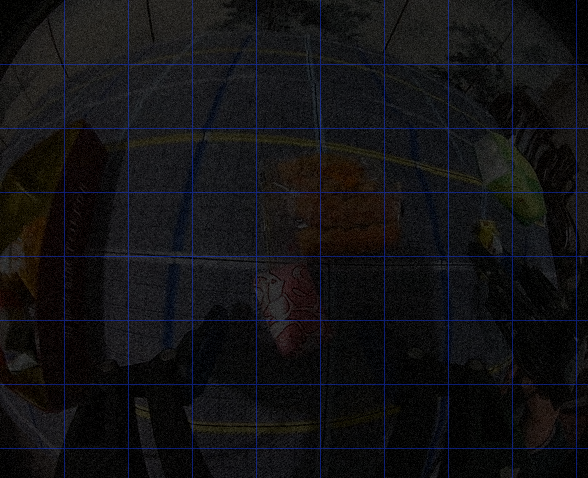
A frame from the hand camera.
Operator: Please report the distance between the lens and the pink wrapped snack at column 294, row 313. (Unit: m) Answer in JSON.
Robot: {"value_m": 0.115}
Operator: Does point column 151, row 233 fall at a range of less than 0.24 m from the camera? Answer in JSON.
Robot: {"value": true}
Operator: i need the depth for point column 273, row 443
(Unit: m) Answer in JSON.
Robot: {"value_m": 0.107}
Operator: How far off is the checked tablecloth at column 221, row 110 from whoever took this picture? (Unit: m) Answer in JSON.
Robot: {"value_m": 0.186}
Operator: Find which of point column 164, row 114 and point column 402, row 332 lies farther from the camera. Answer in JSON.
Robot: {"value": "point column 164, row 114"}
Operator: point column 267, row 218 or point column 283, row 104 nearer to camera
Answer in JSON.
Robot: {"value": "point column 267, row 218"}
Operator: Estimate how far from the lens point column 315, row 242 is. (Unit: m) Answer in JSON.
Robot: {"value_m": 0.138}
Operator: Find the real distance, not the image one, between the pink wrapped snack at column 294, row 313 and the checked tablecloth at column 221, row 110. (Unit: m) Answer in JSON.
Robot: {"value_m": 0.198}
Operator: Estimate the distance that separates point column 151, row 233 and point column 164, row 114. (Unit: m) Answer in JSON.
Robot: {"value_m": 0.141}
